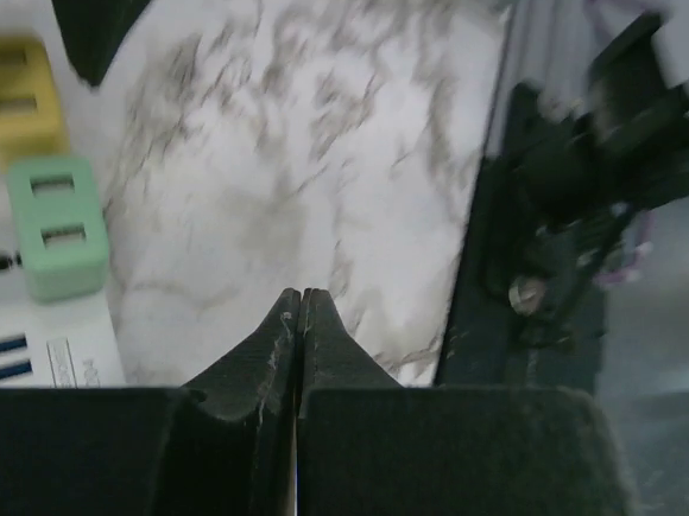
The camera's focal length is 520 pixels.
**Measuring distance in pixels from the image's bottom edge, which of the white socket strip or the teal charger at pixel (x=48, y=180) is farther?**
the teal charger

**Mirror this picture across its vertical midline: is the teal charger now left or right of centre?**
right

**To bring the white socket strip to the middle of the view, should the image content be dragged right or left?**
right

